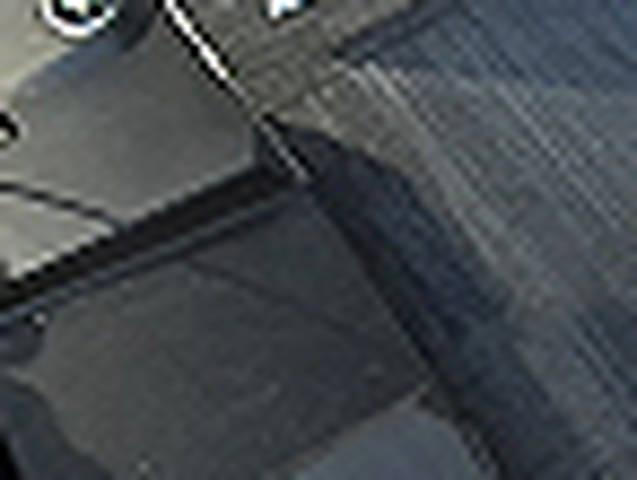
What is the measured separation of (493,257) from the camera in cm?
76.4

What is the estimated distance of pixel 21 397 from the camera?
0.49 m

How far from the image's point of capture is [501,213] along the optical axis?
779 millimetres

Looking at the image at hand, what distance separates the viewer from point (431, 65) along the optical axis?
0.85 m

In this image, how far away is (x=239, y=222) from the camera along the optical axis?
21.93 inches

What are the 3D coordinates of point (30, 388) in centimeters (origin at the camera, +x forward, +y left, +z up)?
(49.6, 17.6, -9.2)

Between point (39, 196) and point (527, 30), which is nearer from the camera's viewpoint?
point (39, 196)

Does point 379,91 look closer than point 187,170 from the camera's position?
No

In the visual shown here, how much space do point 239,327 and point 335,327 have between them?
0.212 feet

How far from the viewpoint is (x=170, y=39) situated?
581 millimetres

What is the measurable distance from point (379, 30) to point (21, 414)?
0.57m

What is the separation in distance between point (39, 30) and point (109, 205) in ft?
0.51

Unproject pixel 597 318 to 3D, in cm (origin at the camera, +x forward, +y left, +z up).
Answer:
(72.7, -27.7, -7.8)

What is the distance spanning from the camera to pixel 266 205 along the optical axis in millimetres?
562

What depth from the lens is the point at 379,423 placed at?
46.0 cm

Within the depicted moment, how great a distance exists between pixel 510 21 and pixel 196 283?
1.711 ft

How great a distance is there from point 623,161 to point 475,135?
16.1cm

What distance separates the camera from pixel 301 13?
0.89 m

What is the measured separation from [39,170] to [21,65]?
8.8 cm

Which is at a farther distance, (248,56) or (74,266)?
(248,56)

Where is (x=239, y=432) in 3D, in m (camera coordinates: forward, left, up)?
(0.491, 0.048, -0.121)
